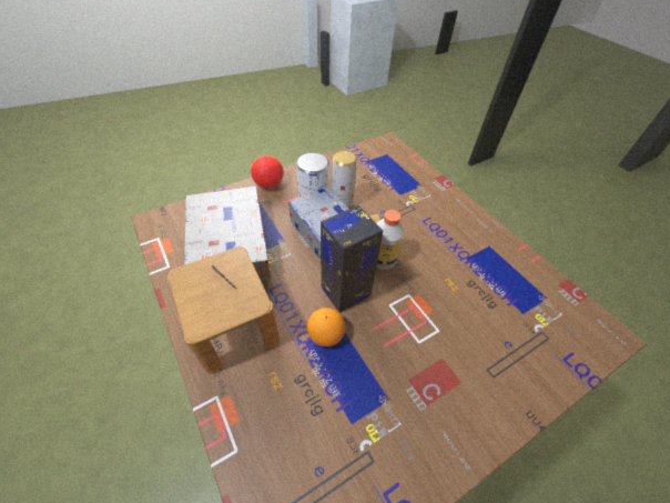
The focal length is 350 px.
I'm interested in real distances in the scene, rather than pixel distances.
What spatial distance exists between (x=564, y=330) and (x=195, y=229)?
0.739 m

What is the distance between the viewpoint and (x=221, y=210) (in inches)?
29.74

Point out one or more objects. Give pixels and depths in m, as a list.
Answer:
- box (225, 227): 0.725 m
- can (312, 173): 0.772 m
- bottle (389, 240): 0.675 m

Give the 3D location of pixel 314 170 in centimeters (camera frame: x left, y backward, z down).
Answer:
(4.5, -77.4, -17.6)

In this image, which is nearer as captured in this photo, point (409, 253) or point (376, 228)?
point (376, 228)

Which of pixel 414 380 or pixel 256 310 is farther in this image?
pixel 414 380

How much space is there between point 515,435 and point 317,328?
34.8 centimetres

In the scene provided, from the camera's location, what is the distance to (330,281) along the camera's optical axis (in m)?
0.646

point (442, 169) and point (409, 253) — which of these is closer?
point (409, 253)

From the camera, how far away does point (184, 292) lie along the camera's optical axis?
0.557m

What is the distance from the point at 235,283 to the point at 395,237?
304mm

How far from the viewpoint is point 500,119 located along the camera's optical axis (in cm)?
212.3

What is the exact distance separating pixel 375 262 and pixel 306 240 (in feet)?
0.709

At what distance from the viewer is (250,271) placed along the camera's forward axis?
0.586m

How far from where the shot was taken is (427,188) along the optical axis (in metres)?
0.915

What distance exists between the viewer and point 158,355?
1.454 m

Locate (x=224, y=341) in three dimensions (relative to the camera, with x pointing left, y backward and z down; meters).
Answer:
(0.197, -0.633, 0.160)

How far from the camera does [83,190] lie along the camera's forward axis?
2079 millimetres
